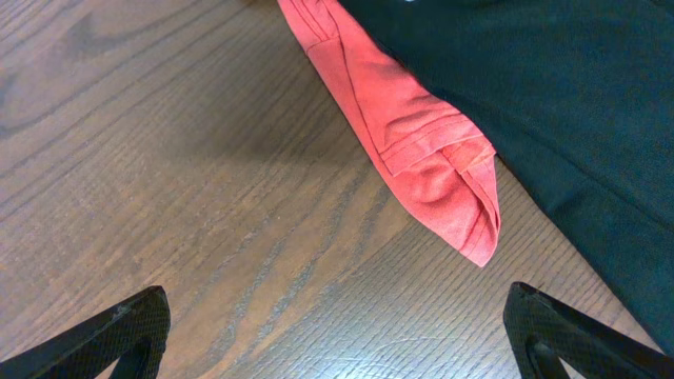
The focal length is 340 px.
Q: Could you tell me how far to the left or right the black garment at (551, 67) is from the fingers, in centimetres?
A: Right: 14.4 centimetres
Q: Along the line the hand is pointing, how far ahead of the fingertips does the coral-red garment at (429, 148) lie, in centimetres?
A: 13.2 centimetres
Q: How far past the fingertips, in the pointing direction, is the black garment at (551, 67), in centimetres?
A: 16.9 centimetres
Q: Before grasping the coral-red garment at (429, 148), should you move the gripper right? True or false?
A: True
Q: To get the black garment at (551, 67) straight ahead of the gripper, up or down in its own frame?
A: Up
